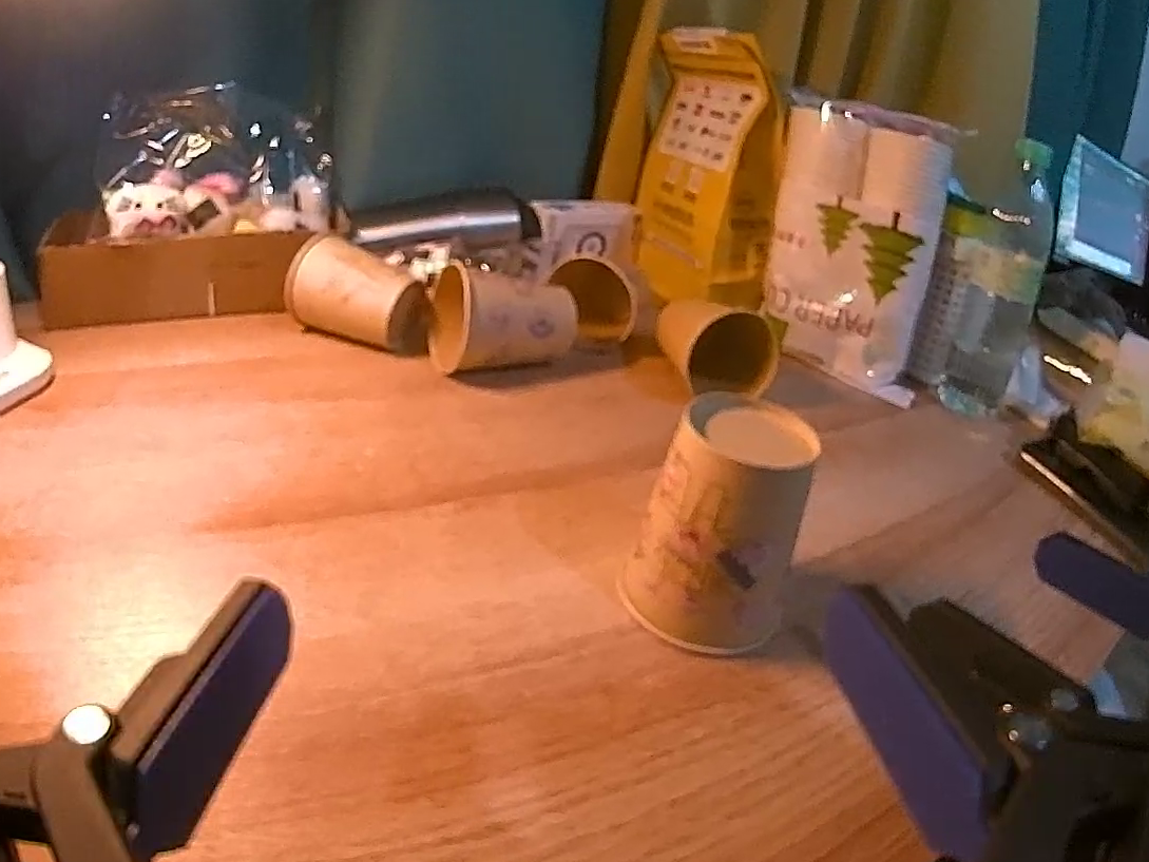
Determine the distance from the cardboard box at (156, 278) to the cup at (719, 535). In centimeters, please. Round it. 43 centimeters
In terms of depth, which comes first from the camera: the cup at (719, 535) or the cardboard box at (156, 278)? The cup
